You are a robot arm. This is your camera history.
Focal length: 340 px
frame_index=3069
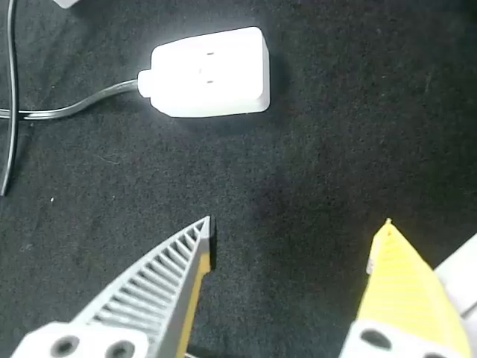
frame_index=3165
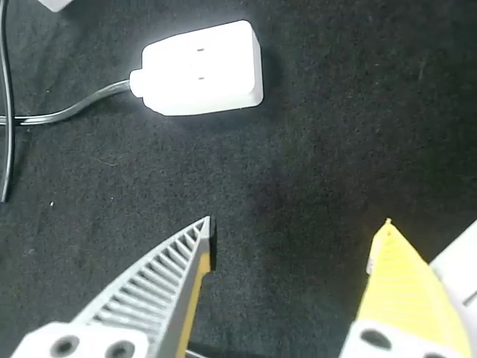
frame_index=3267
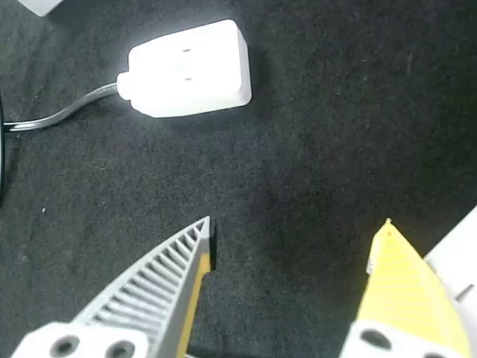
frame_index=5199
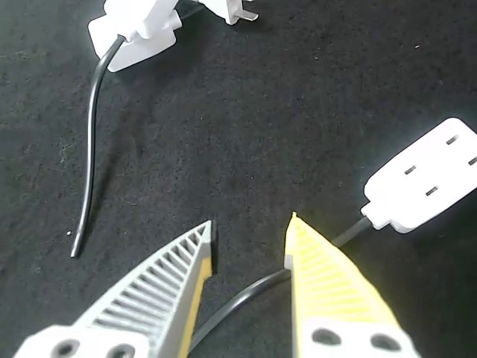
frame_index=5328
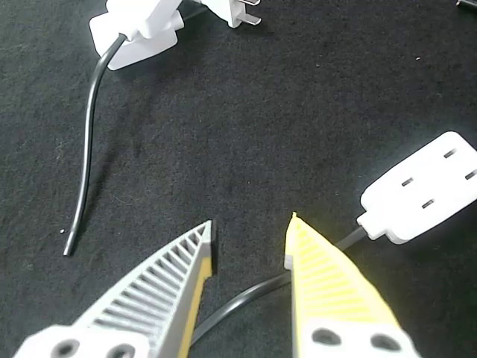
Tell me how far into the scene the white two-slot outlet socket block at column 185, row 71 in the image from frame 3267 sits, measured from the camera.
0.117 meters.
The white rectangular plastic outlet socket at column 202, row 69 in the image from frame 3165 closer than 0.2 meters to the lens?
Yes.
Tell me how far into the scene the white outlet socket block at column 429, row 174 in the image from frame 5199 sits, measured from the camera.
0.130 meters.
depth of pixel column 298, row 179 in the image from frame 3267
0.119 meters.
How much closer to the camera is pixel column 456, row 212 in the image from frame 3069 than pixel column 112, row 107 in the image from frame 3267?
0.041 meters.
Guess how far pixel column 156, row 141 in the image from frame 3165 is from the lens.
0.142 meters.
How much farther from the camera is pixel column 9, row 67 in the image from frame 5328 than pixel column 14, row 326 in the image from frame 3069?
0.060 meters.
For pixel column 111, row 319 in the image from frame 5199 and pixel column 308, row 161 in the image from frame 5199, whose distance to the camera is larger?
Pixel column 308, row 161 in the image from frame 5199.
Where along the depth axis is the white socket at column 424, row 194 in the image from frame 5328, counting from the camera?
0.131 meters.
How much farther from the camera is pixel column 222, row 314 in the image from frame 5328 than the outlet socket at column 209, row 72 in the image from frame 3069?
0.026 meters.
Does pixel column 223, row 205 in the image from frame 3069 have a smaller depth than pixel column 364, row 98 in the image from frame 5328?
Yes.
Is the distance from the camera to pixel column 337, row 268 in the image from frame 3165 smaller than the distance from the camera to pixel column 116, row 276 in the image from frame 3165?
Yes.
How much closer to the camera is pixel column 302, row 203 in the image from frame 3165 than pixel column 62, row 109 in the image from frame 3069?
0.039 meters.
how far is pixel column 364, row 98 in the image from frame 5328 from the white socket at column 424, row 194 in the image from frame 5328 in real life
0.056 meters.
